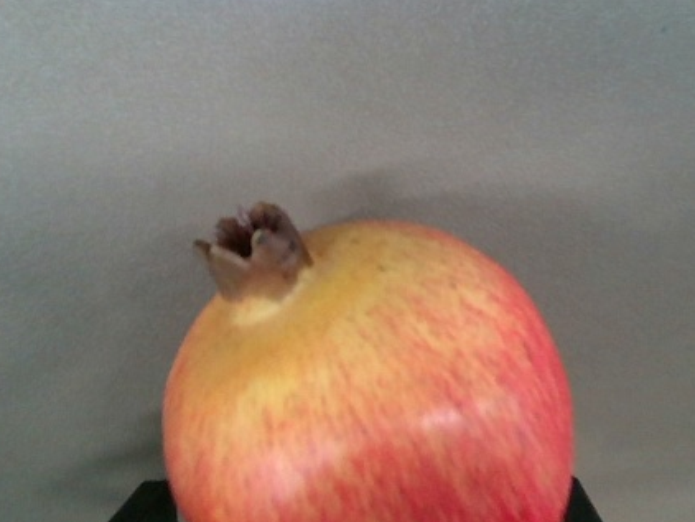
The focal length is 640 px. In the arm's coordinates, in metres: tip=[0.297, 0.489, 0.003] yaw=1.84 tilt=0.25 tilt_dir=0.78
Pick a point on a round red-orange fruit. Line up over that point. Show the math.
Round red-orange fruit: at (368, 430)
Where the gripper would land: (359, 470)
Offset right in the picture ≈ -0.001 m
Offset up in the picture ≈ 0.059 m
Picture right, in the arm's axes = (cos(yaw), sin(yaw)) = (cos(1.84), sin(1.84)) = (-0.266, 0.964)
Picture up, in the arm's axes = (-sin(yaw), cos(yaw)) = (-0.964, -0.266)
Move = offset right × picture right + offset up × picture up = -0.001 × (-0.266, 0.964) + 0.059 × (-0.964, -0.266) = (-0.057, -0.017) m
Target = tip + move = (0.297, 0.489) + (-0.057, -0.017) = (0.240, 0.472) m
Length of the move = √((-0.057)² + (-0.017)²) = 0.059 m
Lined up to begin with (within 0.02 m)? 0.059 ≥ 0.02, so no
